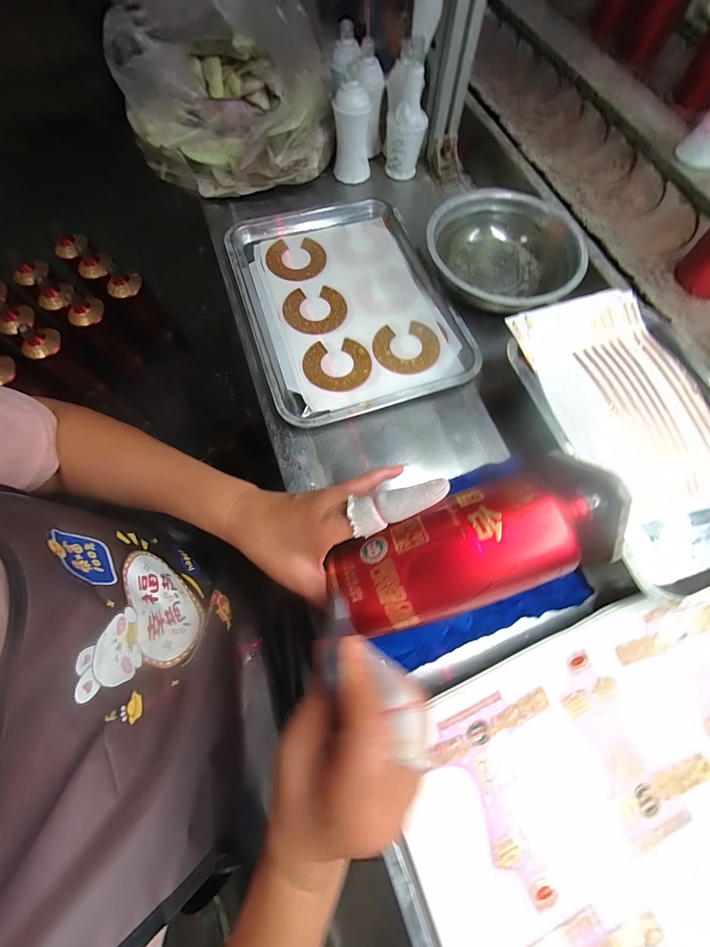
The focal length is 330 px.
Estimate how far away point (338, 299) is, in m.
0.419
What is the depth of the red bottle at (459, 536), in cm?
24.4
